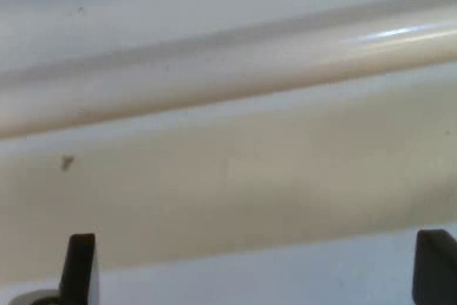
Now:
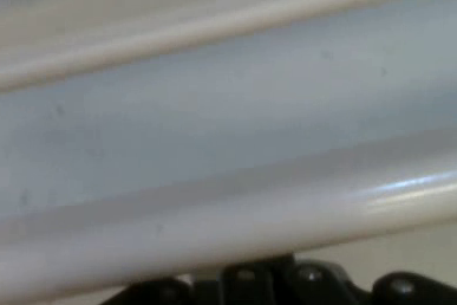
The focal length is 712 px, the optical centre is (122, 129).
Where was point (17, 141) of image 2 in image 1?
[41, 34]
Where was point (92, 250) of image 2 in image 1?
[109, 86]
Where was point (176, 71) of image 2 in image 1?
out of view
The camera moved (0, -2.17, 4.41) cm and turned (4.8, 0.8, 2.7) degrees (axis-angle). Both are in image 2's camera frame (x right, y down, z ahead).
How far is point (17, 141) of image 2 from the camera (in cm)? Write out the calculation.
Match in image 1: (41, 34)
Lens distortion: small
Without the rotation = (41, 34) rotated by (-4.8, -0.8, -2.7) degrees = (29, 98)
Parallax in y = 98 - 141 = -43 px
Pixels from centre = 98 - 129 = -31 px
Depth = (focal length * move down - pixels from centre * move ahead) / parallax = (712 * (-2.17) - (-31) * 4.41) / (-43) = (-1545.04 - (-136.71)) / (-43) = -1408.33 / (-43) = 32.8 cm
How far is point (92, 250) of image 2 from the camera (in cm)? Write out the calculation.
Match in image 1: (109, 86)
Lens distortion: small
Without the rotation = (109, 86) rotated by (-4.8, -0.8, -2.7) degrees = (98, 147)
Parallax in y = 147 - 250 = -103 px
Pixels from centre = 147 - 129 = 18 px
Depth = (focal length * move down - pixels from centre * move ahead) / parallax = (712 * (-2.17) - 18 * 4.41) / (-103) = (-1545.04 - 79.38) / (-103) = -1624.42 / (-103) = 15.8 cm
